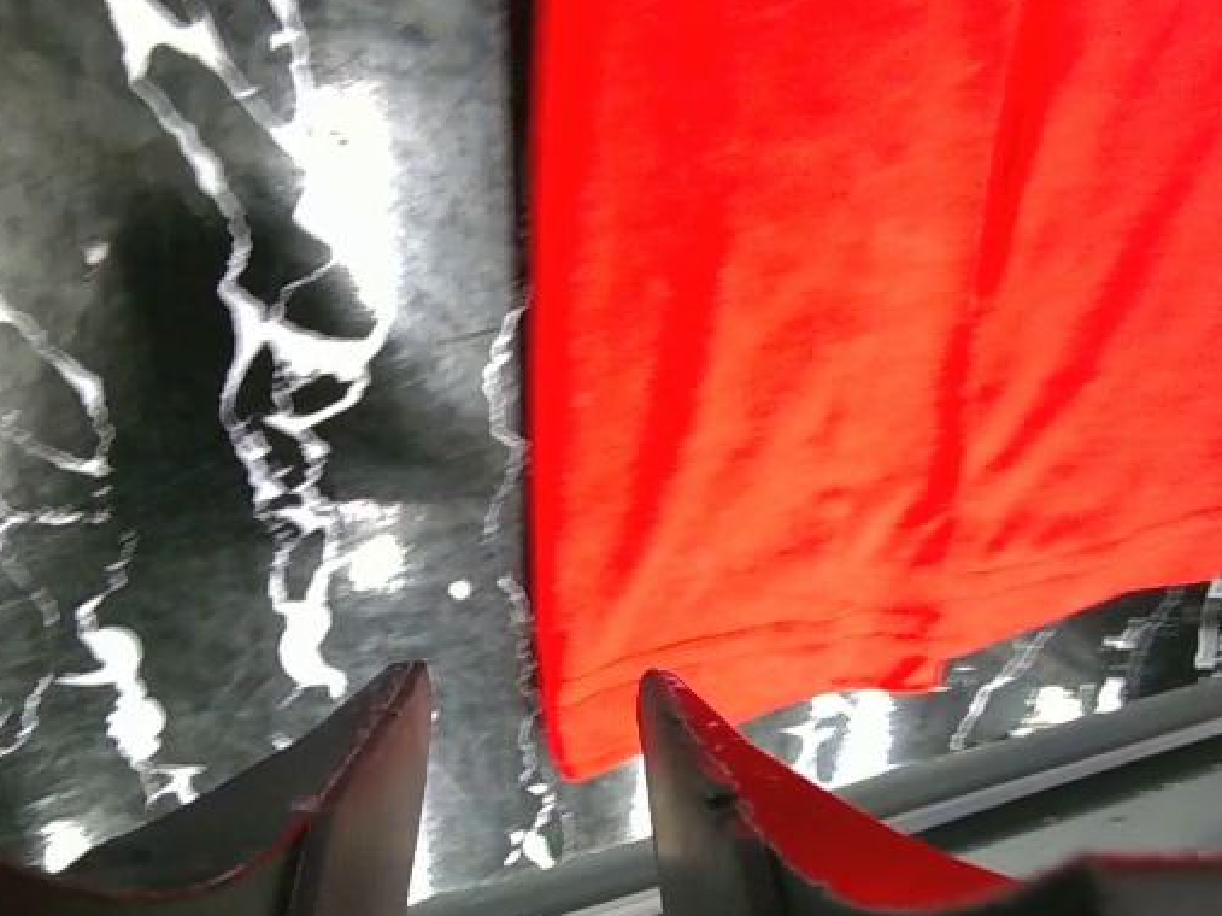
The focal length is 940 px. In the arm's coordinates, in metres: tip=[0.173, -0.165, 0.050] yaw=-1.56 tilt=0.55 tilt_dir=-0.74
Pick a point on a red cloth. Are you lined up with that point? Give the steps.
Red cloth: at (924, 309)
Spot straight below the gripper: (451, 575)
Error right in the picture ≈ 0.105 m
Error up in the picture ≈ 0.044 m
Picture right, in the arm's axes = (cos(yaw), sin(yaw)) = (cos(-1.56), sin(-1.56)) = (0.011, -1.000)
Picture up, in the arm's axes = (-sin(yaw), cos(yaw)) = (1.000, 0.011)
Move = error right * picture right + error up * picture up = 0.105 * (0.011, -1.000) + 0.044 * (1.000, 0.011) = (0.045, -0.105) m
Goal = tip + move = (0.173, -0.165) + (0.045, -0.105) = (0.218, -0.270) m
Length of the move = sqrt(0.045^2 + (-0.105)^2) = 0.114 m
Lined up (within 0.02 m)? 0.114 >= 0.02, so no
